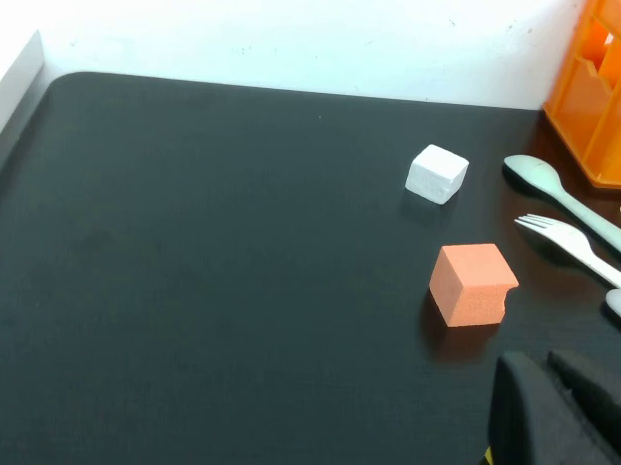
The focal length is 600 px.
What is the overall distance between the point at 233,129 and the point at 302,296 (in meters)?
0.21

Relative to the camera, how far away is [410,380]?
0.34m

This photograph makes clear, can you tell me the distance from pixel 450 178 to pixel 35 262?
0.30m

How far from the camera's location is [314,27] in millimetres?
573

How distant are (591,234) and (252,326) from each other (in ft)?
0.93

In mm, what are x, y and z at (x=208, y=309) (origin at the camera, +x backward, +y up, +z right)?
(-368, -47, -62)

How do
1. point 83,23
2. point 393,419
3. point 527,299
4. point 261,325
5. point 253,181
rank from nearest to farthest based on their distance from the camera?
point 393,419
point 261,325
point 527,299
point 253,181
point 83,23

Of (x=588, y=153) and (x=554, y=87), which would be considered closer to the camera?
(x=588, y=153)

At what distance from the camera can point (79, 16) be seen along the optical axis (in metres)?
0.56

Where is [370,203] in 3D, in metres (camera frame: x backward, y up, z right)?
(-0.473, 0.023, 0.047)

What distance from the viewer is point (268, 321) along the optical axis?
1.201 ft

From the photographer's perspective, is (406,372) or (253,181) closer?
(406,372)

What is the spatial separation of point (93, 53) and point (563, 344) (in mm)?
481

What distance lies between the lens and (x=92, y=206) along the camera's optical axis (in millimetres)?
432

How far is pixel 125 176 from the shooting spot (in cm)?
46.5

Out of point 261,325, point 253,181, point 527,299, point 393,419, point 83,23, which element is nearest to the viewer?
point 393,419

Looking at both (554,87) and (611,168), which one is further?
(554,87)

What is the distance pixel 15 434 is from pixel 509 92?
0.54 meters

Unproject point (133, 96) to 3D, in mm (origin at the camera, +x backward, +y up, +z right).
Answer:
(-562, 126, -164)

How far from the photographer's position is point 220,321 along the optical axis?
362 mm

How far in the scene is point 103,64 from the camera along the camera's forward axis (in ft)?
1.93

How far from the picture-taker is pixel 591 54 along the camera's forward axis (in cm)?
55.9

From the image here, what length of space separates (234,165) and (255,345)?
190mm
